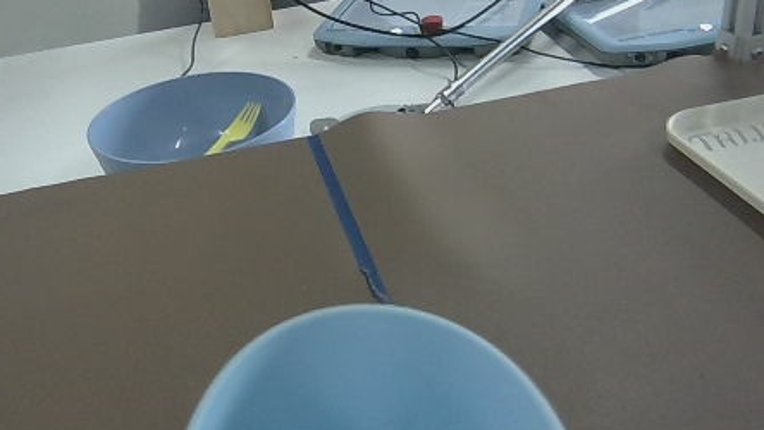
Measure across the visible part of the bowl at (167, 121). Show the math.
Real size ≈ 19.5 cm
Edge pixels: (89, 136), (293, 97)
Size in the image = √((293 - 89)² + (136 - 97)²) = 208 px
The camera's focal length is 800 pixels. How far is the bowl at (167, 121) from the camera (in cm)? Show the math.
Distance = focal length · real size / size in the image = 800 · 19.5 / 208 = 75.0 cm
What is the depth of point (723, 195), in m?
0.515
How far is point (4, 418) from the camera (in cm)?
41.8
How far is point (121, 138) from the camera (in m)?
0.777
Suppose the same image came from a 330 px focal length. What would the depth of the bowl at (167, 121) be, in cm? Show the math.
Distance = focal length · real size / size in the image = 330 · 19.5 / 208 = 30.9 cm
